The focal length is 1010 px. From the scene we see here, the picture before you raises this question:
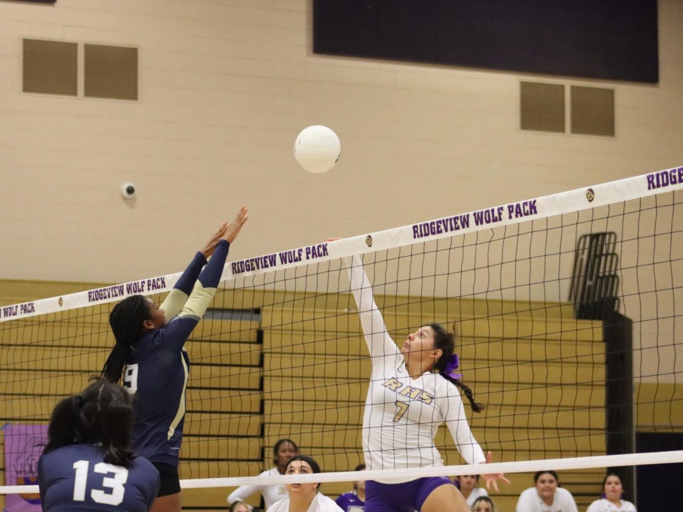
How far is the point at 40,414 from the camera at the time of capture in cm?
1177

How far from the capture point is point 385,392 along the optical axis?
20.0ft

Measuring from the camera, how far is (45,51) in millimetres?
13216

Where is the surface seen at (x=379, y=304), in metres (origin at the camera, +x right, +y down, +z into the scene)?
(0.51, 0.66, 13.83)

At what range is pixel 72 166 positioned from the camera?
43.2 ft

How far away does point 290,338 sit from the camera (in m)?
12.7

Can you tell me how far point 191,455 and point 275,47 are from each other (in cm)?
584

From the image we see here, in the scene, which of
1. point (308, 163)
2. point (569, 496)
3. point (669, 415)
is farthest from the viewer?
point (669, 415)

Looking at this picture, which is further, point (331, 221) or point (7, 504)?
point (331, 221)

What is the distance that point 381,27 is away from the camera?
14789 millimetres

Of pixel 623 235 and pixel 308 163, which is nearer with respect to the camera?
pixel 308 163

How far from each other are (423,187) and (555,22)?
11.2 feet

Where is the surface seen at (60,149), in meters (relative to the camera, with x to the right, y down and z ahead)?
(-3.65, -1.38, 13.14)

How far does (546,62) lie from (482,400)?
554 cm

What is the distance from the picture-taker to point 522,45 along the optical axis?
15.3 metres

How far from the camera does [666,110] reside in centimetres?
1591

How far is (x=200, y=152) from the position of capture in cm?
1378

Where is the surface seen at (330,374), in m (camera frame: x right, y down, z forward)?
(-0.14, 1.50, 12.91)

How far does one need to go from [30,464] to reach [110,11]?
19.9 feet

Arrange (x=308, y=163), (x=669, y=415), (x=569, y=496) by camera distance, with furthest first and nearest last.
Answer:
(x=669, y=415) > (x=569, y=496) > (x=308, y=163)

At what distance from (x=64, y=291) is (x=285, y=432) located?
10.9 ft

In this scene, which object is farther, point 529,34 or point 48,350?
point 529,34

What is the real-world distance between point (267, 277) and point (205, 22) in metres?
3.77
